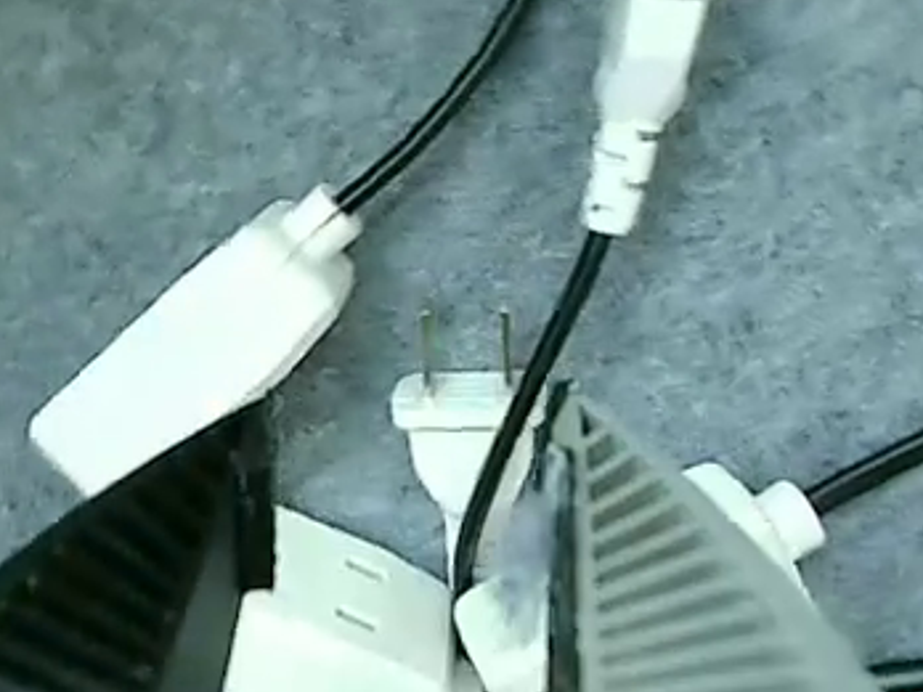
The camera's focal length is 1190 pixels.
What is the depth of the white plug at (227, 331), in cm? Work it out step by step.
Real size ~ 6.3 cm
Edges: (70, 479), (351, 216)
Size in pixels = sqrt((351 - 70)**2 + (479 - 216)**2) = 385 px
Distance from the camera = focal length * real size / size in pixels = 1190 * 6.3 / 385 = 19.5 cm
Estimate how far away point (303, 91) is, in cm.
19.6
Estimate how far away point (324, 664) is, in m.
0.198
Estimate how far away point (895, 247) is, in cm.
18.5
